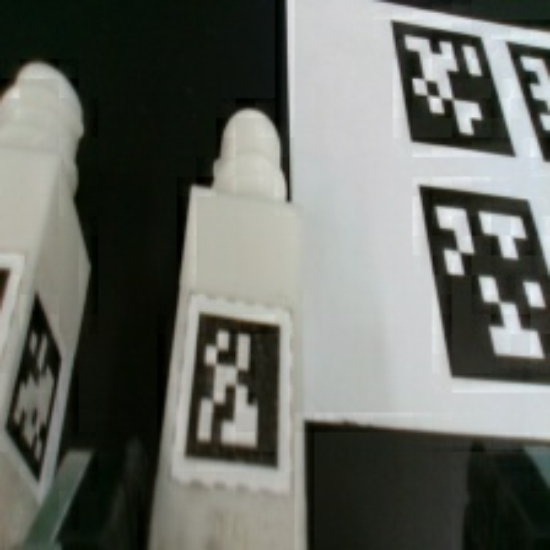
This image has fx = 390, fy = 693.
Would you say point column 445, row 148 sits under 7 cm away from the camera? no
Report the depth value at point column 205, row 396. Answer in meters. 0.085
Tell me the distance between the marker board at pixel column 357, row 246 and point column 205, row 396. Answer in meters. 0.077
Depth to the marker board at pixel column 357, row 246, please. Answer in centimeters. 14.4
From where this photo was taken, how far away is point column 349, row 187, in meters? 0.154
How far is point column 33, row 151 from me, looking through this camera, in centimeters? 10.4
